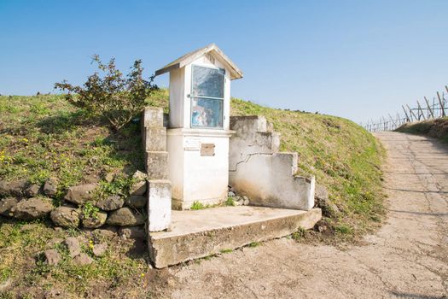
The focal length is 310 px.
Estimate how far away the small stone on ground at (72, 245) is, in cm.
422.3
